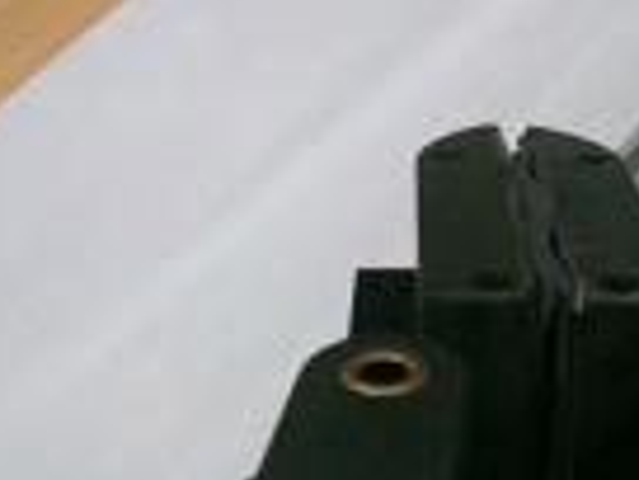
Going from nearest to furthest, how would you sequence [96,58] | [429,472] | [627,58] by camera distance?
[429,472] < [627,58] < [96,58]

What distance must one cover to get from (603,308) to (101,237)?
0.741 feet

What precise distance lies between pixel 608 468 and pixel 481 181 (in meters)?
0.033

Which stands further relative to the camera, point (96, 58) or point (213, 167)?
point (96, 58)

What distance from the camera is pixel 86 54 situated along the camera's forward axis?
13.54 inches

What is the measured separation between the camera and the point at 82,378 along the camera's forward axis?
26.3 centimetres

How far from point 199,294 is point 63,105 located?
3.74 inches

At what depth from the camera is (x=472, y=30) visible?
307mm

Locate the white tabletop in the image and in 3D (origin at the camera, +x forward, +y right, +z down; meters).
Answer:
(30, 280), at (0.288, -0.077, 0.011)

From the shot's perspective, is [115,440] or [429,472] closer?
[429,472]

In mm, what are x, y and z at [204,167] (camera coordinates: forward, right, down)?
(298, -32, -21)

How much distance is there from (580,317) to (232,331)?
183mm

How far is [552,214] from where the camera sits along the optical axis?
9.7cm

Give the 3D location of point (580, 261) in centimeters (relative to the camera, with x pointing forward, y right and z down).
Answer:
(8.7, 2.3, 0.2)

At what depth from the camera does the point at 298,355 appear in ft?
0.822

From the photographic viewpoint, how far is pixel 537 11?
0.306 metres

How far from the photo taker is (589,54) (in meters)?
0.289

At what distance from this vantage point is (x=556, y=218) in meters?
0.095
